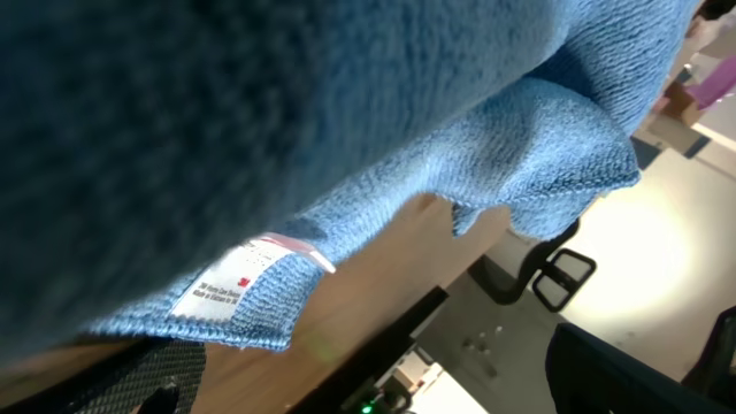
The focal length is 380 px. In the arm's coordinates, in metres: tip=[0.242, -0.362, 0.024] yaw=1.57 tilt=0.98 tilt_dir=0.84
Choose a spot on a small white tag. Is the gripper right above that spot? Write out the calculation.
Small white tag: at (213, 294)
Spot straight below the gripper: (288, 263)
Error right in the picture ≈ -0.019 m
Error up in the picture ≈ 0.012 m (as if seen from straight overhead; perspective puts the point's pixel below the landing spot)
Picture right, in the arm's axes = (cos(yaw), sin(yaw)) = (cos(1.57), sin(1.57)) = (0.001, 1.000)
Picture up, in the arm's axes = (-sin(yaw), cos(yaw)) = (-1.000, 0.001)
Move = error right * picture right + error up * picture up = -0.019 * (0.001, 1.000) + 0.012 * (-1.000, 0.001) = (-0.012, -0.019) m
Goal = tip + move = (0.242, -0.362) + (-0.012, -0.019) = (0.230, -0.381) m
Length of the move = sqrt((-0.012)^2 + (-0.019)^2) = 0.022 m
Lined up (within 0.02 m)? 0.022 >= 0.02, so no
